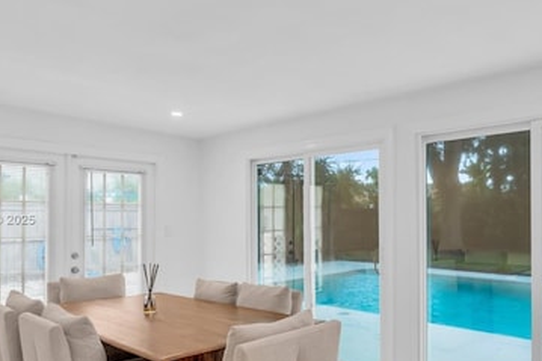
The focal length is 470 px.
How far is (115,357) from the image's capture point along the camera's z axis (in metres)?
3.31

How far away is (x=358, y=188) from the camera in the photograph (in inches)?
159

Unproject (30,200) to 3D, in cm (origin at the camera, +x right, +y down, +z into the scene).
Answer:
(-216, 20, 458)

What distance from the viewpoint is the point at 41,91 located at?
12.8 ft

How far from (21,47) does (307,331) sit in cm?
234

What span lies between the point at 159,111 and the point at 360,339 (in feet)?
8.90

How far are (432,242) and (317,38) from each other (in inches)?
71.0

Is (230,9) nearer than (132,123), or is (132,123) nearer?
(230,9)

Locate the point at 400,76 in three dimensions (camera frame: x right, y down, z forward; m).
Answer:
(0.91, -0.71, 3.23)

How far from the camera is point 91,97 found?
405 cm

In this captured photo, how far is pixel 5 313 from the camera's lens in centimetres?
242

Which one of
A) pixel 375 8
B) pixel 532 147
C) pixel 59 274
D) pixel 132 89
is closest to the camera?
pixel 375 8

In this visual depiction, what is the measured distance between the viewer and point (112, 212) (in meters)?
5.08

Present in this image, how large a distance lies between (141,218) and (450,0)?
4043 millimetres

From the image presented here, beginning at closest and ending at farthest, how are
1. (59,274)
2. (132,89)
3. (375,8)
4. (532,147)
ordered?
1. (375,8)
2. (532,147)
3. (132,89)
4. (59,274)

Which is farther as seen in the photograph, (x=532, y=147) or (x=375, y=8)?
(x=532, y=147)

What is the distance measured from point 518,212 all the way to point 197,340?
2246mm

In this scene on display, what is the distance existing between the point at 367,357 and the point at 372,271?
0.76m

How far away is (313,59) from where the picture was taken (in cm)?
297

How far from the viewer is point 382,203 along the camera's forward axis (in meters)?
3.71

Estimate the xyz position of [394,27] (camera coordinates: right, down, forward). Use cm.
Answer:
(66, -79, 247)

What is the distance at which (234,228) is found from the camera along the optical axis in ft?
17.0

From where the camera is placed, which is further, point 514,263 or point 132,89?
point 132,89
